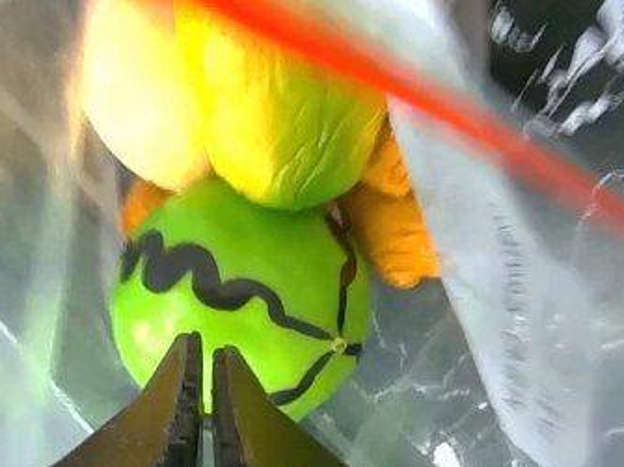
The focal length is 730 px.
- What's the z-distance of the point at (x=440, y=324) from the camera?
a. 28 centimetres
b. 48 centimetres
- a
- I need to know: is the point at (x=127, y=447) nearer the camera than the point at (x=393, y=320) is?
a. No
b. Yes
- b
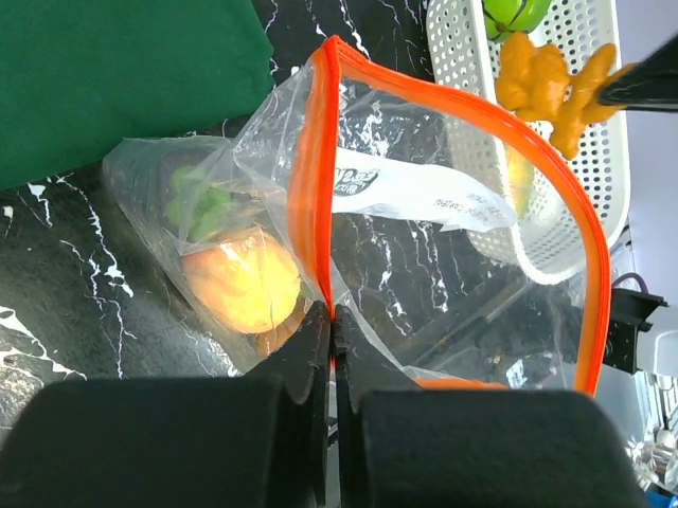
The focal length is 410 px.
- What's the z-distance of the point at (x=94, y=291) from the camera?
a. 6 centimetres
b. 63 centimetres
c. 29 centimetres
d. 13 centimetres
- c
- I need to know: is the point at (x=180, y=122) nearer the camera than the point at (x=68, y=37) is?
a. No
b. Yes
- a
